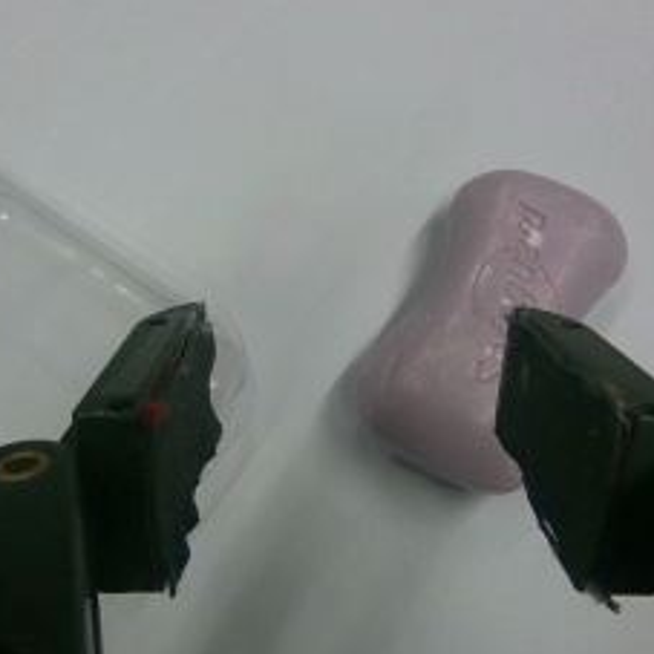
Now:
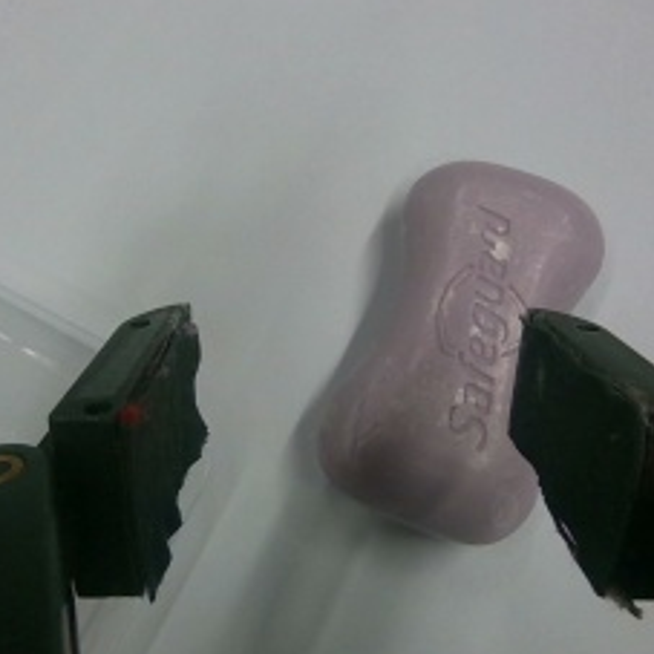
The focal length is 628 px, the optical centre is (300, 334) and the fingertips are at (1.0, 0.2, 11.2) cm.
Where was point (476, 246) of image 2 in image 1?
[514, 233]
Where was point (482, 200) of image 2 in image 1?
[523, 197]
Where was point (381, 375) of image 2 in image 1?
[420, 330]
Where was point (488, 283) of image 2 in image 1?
[521, 265]
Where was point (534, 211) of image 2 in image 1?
[567, 211]
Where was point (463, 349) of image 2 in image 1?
[494, 315]
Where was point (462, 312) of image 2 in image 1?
[496, 285]
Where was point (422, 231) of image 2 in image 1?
[467, 219]
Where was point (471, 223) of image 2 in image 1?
[511, 214]
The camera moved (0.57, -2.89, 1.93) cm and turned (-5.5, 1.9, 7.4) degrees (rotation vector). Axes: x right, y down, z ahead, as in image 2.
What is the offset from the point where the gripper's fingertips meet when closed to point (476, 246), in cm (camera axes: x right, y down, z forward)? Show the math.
Same point in image 1: (514, 233)
Lens distortion: small
Corrected for the turn = (514, 233) rotated by (5.5, -1.9, -7.4) degrees = (477, 146)
Shift in y = 146 - 246 = -100 px
Pixels from centre = 146 - 334 = -188 px
Depth = (focal length * move down - pixels from centre * move ahead) / shift = (628 * (-2.89) - (-188) * 1.93) / (-100) = (-1814.92 - (-362.84)) / (-100) = -1452.08 / (-100) = 14.5 cm
Right of the camera = (x - centre x) * depth / focal length = (476 - 300) * 14.5 / 628 = 4.1 cm
Down from the camera = (y - centre y) * depth / focal length = (246 - 334) * 14.5 / 628 = -2.0 cm
Offset = (right, down, depth) - fingertips = (4.1, -2.0, 14.5) - (1.0, 0.2, 11.2) = (3.1, -2.2, 3.3) cm
If I closed now, would that point be between the fingertips? no
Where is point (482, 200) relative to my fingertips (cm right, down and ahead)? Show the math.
Same point in image 1: (523, 197)
Lens distortion: small
Corrected for the turn = (523, 197) rotated by (5.5, -1.9, -7.4) degrees = (482, 107)
Shift in y = 107 - 200 = -93 px
Pixels from centre = 107 - 334 = -227 px
Depth = (focal length * move down - pixels from centre * move ahead) / shift = (628 * (-2.89) - (-227) * 1.93) / (-93) = (-1814.92 - (-438.11)) / (-93) = -1376.81 / (-93) = 14.8 cm
Right of the camera = (x - centre x) * depth / focal length = (482 - 300) * 14.8 / 628 = 4.3 cm
Down from the camera = (y - centre y) * depth / focal length = (200 - 334) * 14.8 / 628 = -3.2 cm
Offset = (right, down, depth) - fingertips = (4.3, -3.2, 14.8) - (1.0, 0.2, 11.2) = (3.3, -3.4, 3.6) cm
If I closed now, would that point be between the fingertips? no
